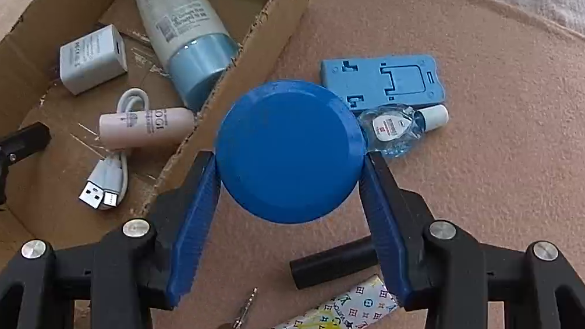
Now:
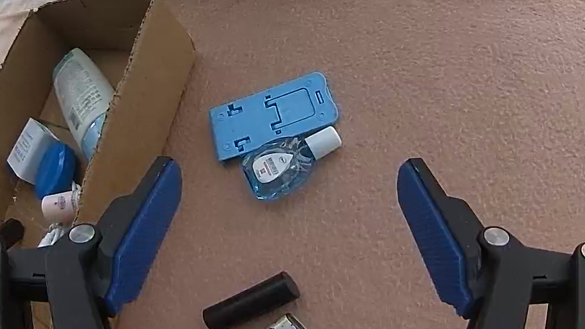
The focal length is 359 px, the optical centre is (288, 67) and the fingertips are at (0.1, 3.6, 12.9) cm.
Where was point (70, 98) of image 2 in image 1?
[162, 6]
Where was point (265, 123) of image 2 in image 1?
[379, 87]
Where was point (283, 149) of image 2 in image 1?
[402, 114]
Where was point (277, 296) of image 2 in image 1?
[374, 254]
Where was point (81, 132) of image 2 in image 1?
[174, 46]
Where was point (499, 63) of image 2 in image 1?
[566, 93]
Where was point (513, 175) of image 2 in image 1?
[566, 185]
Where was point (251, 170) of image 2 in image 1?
[369, 126]
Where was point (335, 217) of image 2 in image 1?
[430, 188]
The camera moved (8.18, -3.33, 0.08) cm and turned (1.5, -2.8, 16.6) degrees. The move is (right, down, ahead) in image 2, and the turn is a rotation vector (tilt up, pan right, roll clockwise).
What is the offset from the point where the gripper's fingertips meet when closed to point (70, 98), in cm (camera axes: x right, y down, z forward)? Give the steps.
Match in image 1: (162, 6)
Lens distortion: too large to triangulate
Estimated depth ≈ 22.9 cm
Right of the camera ≈ -16.1 cm
Down from the camera ≈ 2.3 cm
Offset = (right, down, depth) − fingertips = (-16.1, 2.3, 22.9) − (0.1, 3.6, 12.9) = (-16.2, -1.3, 10.0) cm
If I closed now, would that point be between the fingertips? no
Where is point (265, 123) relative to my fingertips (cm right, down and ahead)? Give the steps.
Match in image 1: (379, 87)
Lens distortion: small
With the camera's turn undone = (379, 87) rotated by (-1.5, 2.8, -16.6) degrees = (401, 67)
Shift in x = 401 − 265 = 136 px
Pixels from centre = 401 − 288 = 113 px
Depth = (focal length × move right − pixels from centre × move ahead) / shift = (359 × 8.18 − 113 × 0.08) / 136 = (2936.62 − 9.04) / 136 = 2927.58 / 136 = 21.5 cm
Right of the camera = (x − centre x) × depth / focal length = (265 − 288) × 21.5 / 359 = -1.4 cm
Down from the camera = (y − centre y) × depth / focal length = (123 − 67) × 21.5 / 359 = 3.4 cm
Offset = (right, down, depth) − fingertips = (-1.4, 3.4, 21.5) − (0.1, 3.6, 12.9) = (-1.5, -0.2, 8.6) cm
If I closed now, would that point be between the fingertips? no
